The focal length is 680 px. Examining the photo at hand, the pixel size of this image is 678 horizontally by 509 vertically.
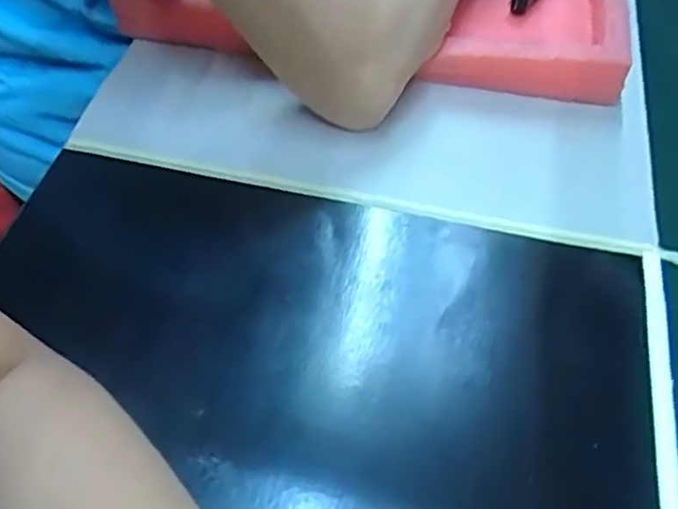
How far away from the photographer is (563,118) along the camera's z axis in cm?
49.2

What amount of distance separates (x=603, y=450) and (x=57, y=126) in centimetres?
48.4

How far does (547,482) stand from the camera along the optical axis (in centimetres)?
31.5

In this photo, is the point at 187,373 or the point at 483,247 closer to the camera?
the point at 187,373

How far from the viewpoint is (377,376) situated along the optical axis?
345 millimetres

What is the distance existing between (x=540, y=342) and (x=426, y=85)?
213 millimetres

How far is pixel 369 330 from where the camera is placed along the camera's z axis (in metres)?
0.361

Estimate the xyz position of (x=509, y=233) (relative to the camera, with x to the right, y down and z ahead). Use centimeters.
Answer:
(10.2, -1.2, 41.4)

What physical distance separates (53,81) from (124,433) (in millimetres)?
403

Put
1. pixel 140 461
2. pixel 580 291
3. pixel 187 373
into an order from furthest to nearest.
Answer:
pixel 580 291 → pixel 187 373 → pixel 140 461

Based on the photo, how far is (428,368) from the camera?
350mm

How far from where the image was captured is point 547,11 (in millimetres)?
549

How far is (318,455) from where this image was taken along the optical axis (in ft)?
1.036

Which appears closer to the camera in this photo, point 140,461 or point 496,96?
point 140,461

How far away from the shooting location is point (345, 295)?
373 millimetres

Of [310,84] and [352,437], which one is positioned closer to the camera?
[352,437]

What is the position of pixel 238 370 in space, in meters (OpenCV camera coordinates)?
(-0.050, 0.059, 0.339)

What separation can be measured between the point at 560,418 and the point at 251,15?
283mm

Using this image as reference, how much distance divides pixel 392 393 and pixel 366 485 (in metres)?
0.050

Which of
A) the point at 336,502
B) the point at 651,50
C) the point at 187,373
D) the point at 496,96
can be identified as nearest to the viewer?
the point at 336,502

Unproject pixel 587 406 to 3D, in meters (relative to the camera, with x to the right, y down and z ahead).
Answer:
(0.124, 0.076, 0.342)

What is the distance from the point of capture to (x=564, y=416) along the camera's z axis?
33.8cm
